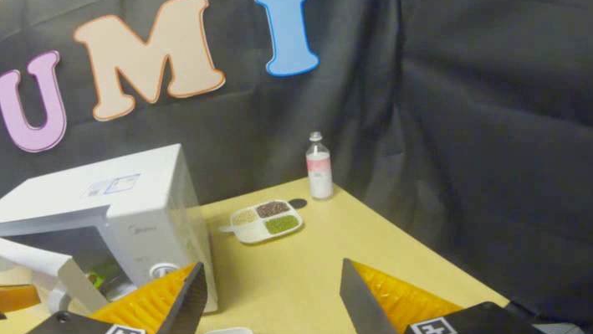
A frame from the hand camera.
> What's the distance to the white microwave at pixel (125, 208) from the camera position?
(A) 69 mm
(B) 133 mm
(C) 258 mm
C
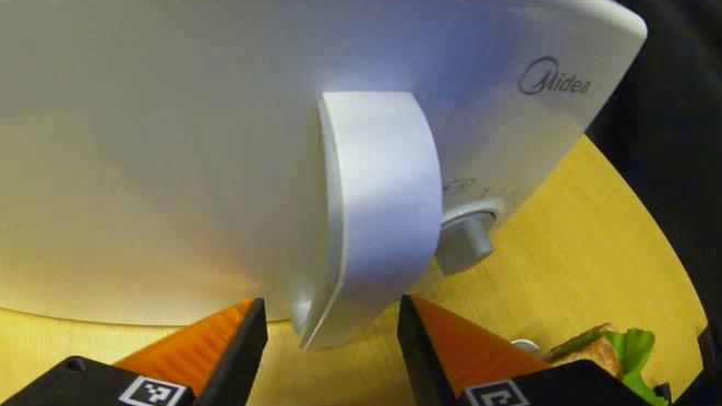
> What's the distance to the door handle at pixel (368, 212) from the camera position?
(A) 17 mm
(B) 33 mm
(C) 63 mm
C
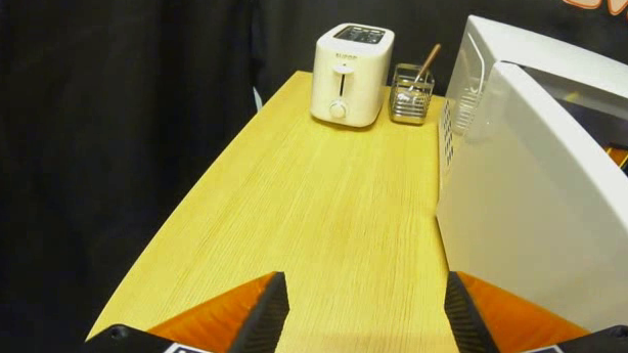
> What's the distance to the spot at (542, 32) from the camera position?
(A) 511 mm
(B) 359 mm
A
